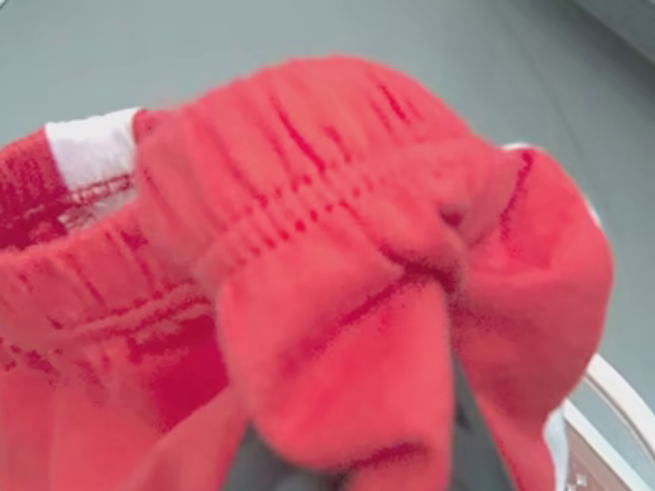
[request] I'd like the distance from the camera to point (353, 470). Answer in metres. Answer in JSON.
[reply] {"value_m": 0.069}
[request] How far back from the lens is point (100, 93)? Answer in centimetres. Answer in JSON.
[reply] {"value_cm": 60.1}
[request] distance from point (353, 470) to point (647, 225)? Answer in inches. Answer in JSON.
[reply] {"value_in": 19.4}
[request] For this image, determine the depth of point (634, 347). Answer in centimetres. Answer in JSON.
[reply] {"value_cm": 47.7}
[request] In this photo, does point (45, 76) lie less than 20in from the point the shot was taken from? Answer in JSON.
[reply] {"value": false}
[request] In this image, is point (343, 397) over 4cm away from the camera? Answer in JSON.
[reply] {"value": true}
